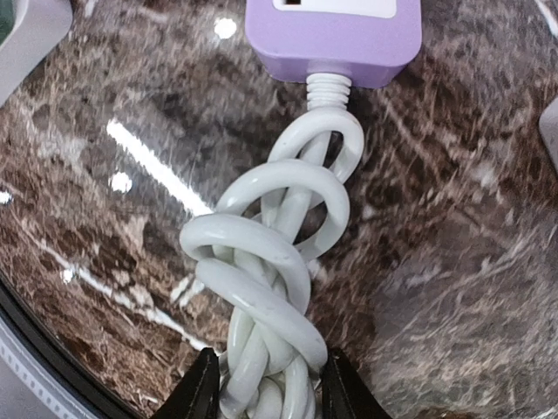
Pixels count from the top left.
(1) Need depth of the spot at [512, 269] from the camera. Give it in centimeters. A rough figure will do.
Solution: Around 10 cm.
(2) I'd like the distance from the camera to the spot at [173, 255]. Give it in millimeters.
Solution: Around 126 mm.
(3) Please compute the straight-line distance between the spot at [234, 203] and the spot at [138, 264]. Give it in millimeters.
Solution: Around 79 mm.
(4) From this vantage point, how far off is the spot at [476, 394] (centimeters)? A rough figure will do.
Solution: Around 12 cm.
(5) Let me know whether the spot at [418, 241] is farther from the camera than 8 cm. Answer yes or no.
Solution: Yes.
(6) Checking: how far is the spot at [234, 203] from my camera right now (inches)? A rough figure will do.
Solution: Around 3 in.
